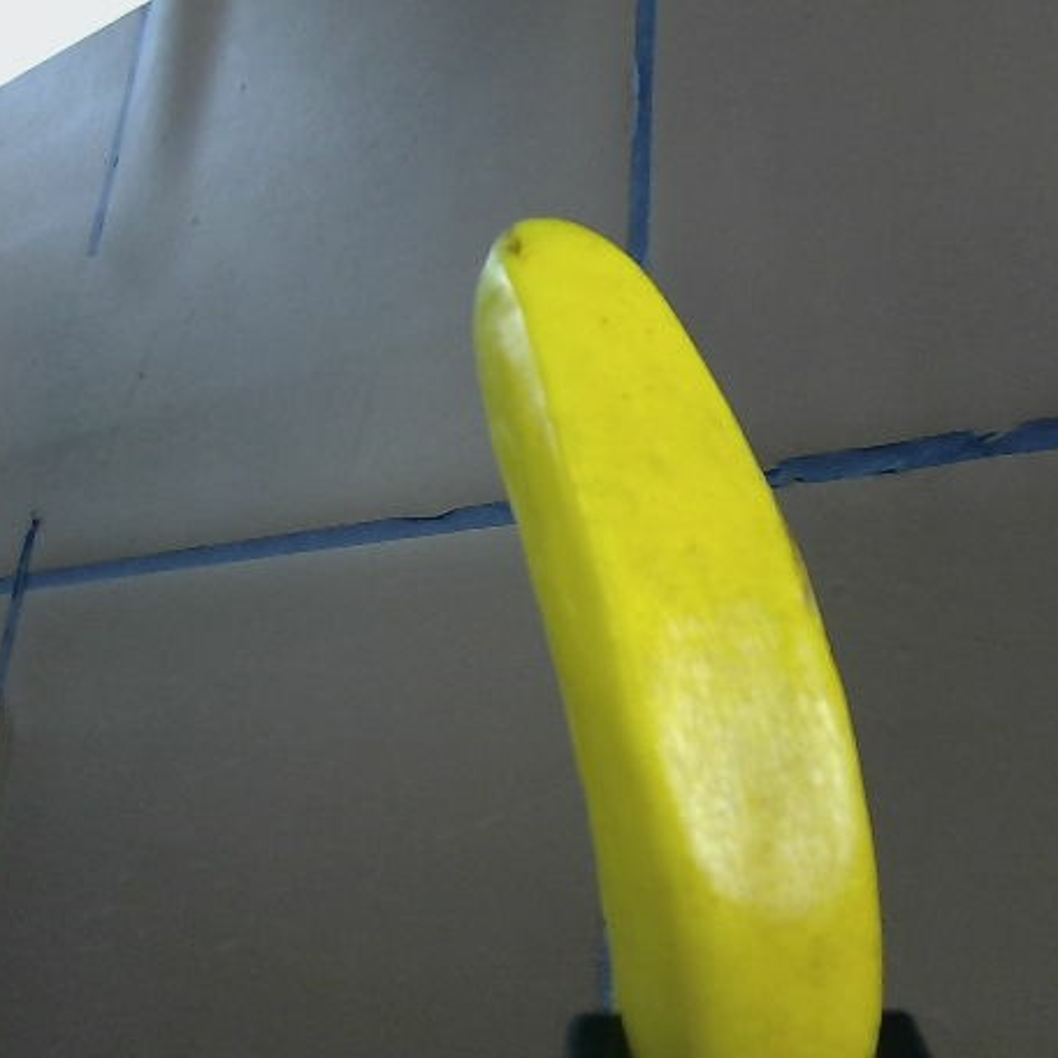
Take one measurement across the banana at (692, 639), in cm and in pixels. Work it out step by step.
True size ≈ 3.1 cm
Endpoints: (557, 670), (816, 612)
Apparent size = √((816 − 557)² + (670 − 612)²) = 265 px
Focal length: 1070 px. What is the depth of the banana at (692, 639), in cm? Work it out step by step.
Depth = focal length × true size ÷ apparent size = 1070 × 3.1 ÷ 265 = 12.5 cm
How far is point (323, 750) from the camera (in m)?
0.438
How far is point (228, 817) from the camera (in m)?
0.455
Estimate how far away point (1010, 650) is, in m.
0.309
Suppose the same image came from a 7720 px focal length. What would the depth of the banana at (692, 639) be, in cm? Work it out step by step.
Depth = focal length × true size ÷ apparent size = 7720 × 3.1 ÷ 265 = 90.3 cm
